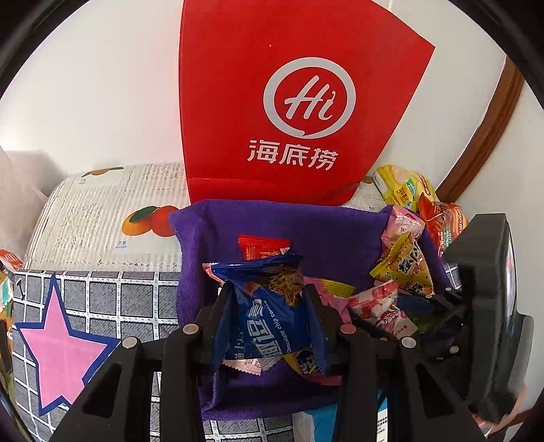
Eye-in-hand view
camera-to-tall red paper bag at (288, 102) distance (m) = 0.152
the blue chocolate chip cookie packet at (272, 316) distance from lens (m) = 0.097
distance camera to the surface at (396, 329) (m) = 0.170
